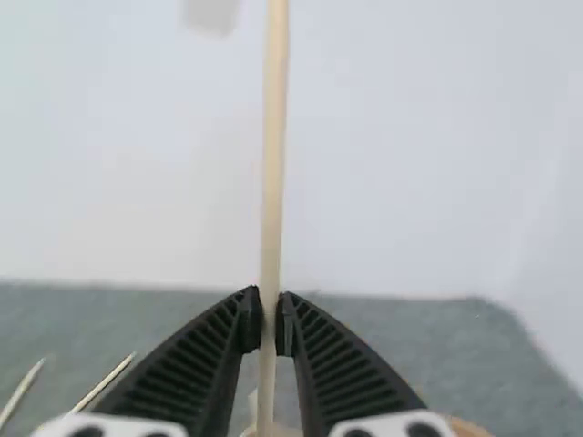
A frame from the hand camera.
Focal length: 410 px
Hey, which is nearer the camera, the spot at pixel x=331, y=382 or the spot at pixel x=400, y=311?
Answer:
the spot at pixel x=331, y=382
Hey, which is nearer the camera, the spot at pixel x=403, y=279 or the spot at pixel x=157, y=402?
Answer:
the spot at pixel x=157, y=402
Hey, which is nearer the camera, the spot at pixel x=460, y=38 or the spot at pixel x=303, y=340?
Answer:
the spot at pixel x=303, y=340
